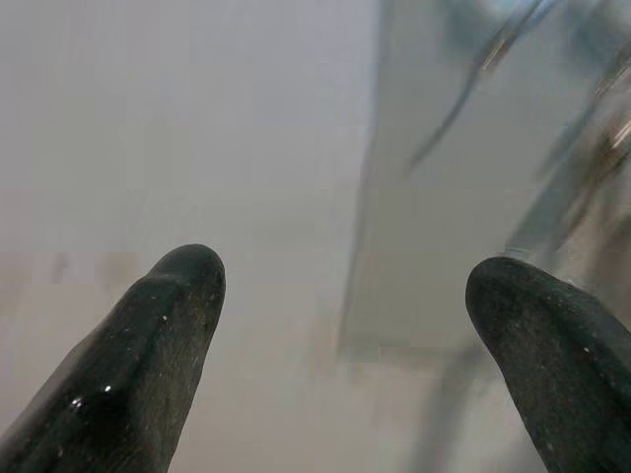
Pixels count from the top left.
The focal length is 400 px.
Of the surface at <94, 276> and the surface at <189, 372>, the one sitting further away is the surface at <94, 276>.
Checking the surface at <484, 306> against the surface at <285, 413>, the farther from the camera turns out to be the surface at <285, 413>.
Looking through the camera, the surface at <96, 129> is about 22.7 centimeters away.
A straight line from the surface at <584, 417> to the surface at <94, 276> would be 26.4 centimeters long.
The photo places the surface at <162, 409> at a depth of 6.7 centimeters.
